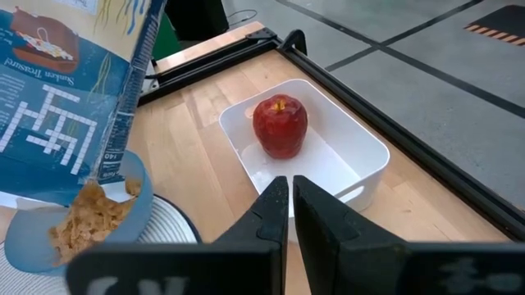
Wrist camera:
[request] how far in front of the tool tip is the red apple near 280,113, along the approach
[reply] 9.3 inches
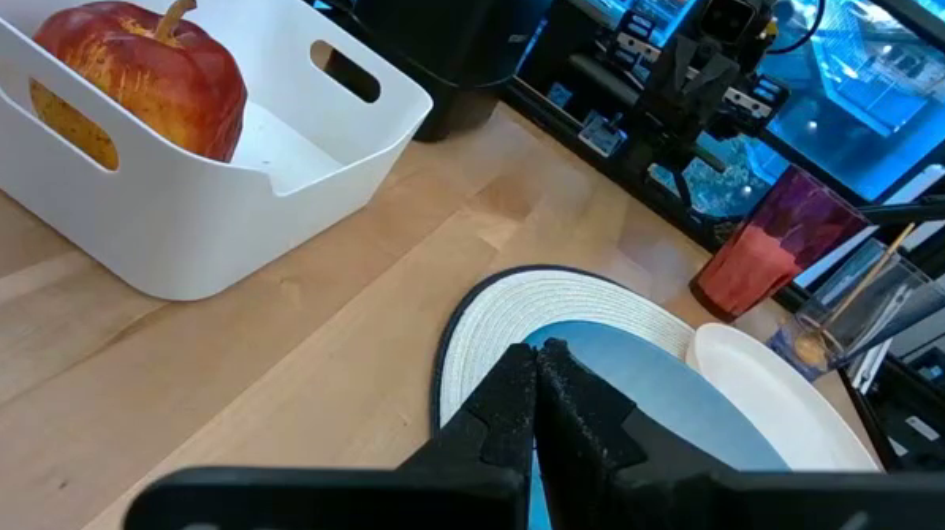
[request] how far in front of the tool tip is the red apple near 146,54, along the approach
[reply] 4.8 inches
